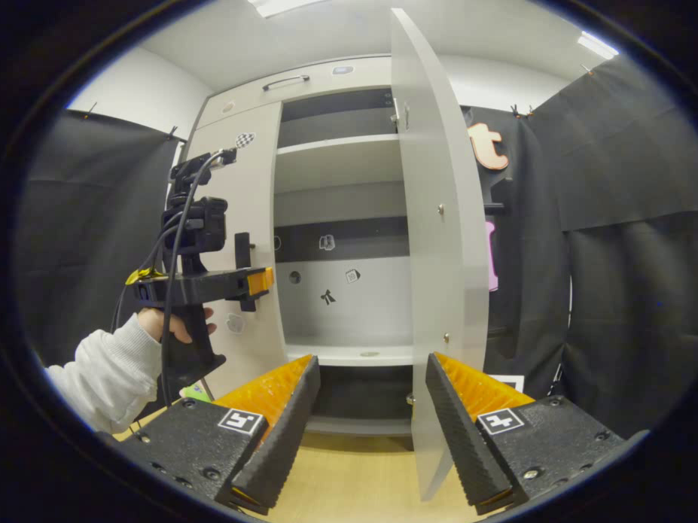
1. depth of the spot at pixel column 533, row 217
It's 78.3 centimetres away.
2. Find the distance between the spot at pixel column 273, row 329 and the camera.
Estimated at 40.4 centimetres.
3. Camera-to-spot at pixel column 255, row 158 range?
Looks like 40.3 centimetres.
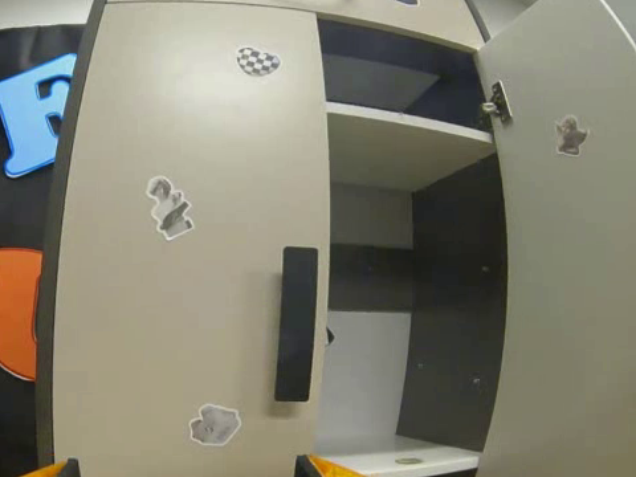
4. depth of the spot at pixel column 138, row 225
It's 32.2 centimetres away.
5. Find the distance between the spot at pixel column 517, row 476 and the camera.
Estimated at 34.4 centimetres.
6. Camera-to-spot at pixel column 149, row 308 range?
Looks like 31.2 centimetres.
